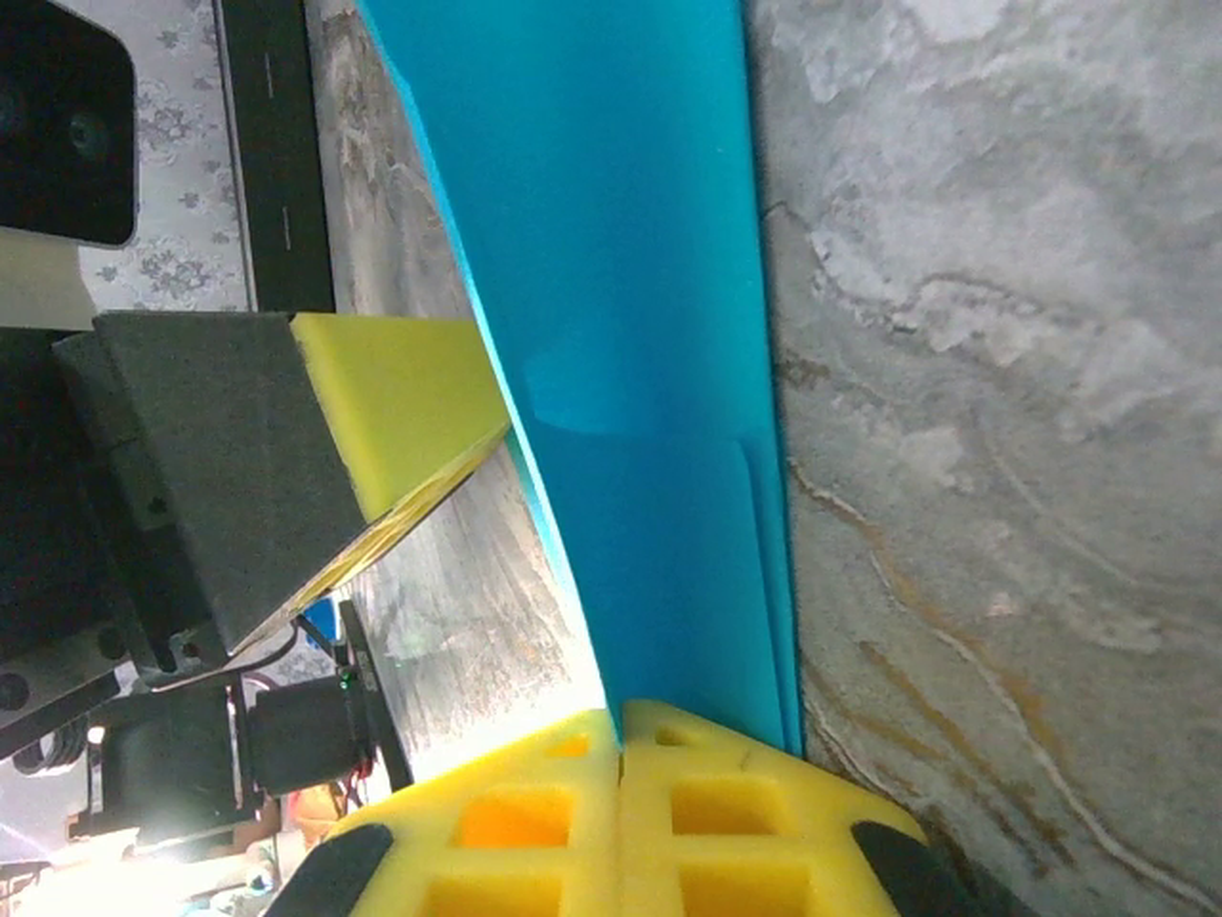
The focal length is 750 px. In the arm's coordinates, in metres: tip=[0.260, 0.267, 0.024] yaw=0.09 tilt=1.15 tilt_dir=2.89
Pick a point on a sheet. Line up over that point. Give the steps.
Sheet: at (631, 344)
Spot straight below the gripper: (706, 719)
Gap right in the picture ≈ 0.010 m, ignoring height (the point only appears left of the landing spot because of the viewpoint)
Gap up in the picture ≈ 0.049 m
Picture right, in the arm's axes = (cos(yaw), sin(yaw)) = (cos(0.09), sin(0.09)) = (0.996, 0.090)
Picture up, in the arm's axes = (-sin(yaw), cos(yaw)) = (-0.090, 0.996)
Move = gap right × picture right + gap up × picture up = 0.010 × (0.996, 0.090) + 0.049 × (-0.090, 0.996) = (0.006, 0.050) m
Goal = tip + move = (0.260, 0.267) + (0.006, 0.050) = (0.266, 0.317) m
Distance to move = √(0.006² + 0.050²) = 0.050 m
Lined up before the move (within 0.02 m)? 0.050 ≥ 0.02, so no
